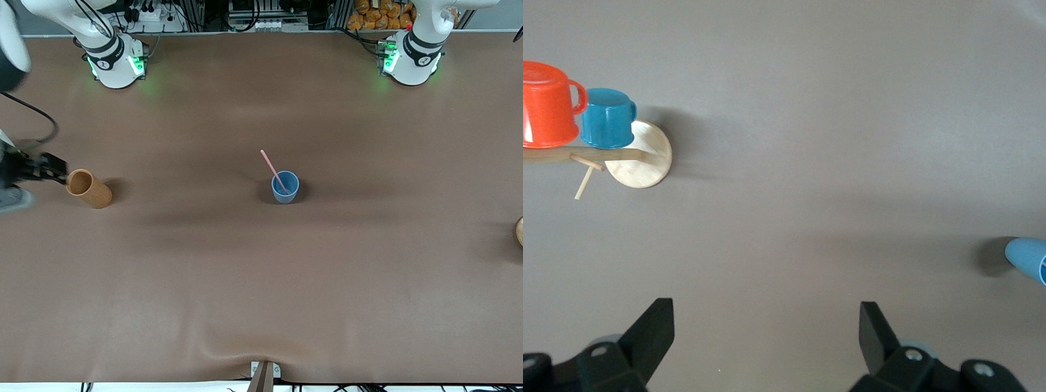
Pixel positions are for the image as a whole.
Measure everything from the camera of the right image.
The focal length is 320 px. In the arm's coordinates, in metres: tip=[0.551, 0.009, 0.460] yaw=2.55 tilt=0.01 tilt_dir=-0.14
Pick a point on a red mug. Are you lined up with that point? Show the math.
Red mug: pixel (548, 101)
Going straight down, the gripper lands at: (785, 208)
Offset right in the image: about -0.238 m
Offset up in the image: about 0.152 m
Image right, in the arm's axes = (cos(yaw), sin(yaw)) = (cos(2.55), sin(2.55)) = (-0.830, 0.558)
Image up, in the arm's axes = (-sin(yaw), cos(yaw)) = (-0.558, -0.830)
Move = offset right * image right + offset up * image up = -0.238 * (-0.830, 0.558) + 0.152 * (-0.558, -0.830) = (0.113, -0.259) m
Goal = tip + move = (0.551, 0.009) + (0.113, -0.259) = (0.664, -0.250) m
Length of the move = sqrt(0.113^2 + (-0.259)^2) = 0.283 m
Lined up (within 0.02 m)? 0.283 >= 0.02, so no
